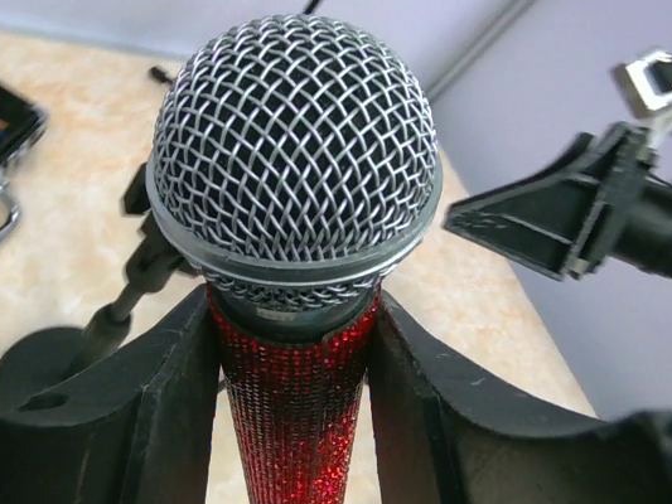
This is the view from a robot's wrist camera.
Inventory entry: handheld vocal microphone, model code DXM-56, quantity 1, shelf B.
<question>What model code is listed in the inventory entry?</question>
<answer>DXM-56</answer>
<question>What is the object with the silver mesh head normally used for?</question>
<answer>Picking up voice or sound</answer>
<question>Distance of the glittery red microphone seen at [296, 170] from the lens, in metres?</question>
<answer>Approximately 0.084 metres.</answer>
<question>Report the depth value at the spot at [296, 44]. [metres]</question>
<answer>Somewhere near 0.087 metres.</answer>
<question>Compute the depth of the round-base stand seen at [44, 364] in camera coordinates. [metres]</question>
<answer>The round-base stand seen at [44, 364] sits about 0.406 metres away.</answer>
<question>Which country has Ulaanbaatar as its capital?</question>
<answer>Mongolia</answer>
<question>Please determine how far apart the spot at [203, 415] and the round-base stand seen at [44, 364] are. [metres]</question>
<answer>approx 0.403 metres</answer>
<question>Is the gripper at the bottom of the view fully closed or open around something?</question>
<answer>Open around something</answer>
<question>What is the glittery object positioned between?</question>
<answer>The two black gripper fingers</answer>
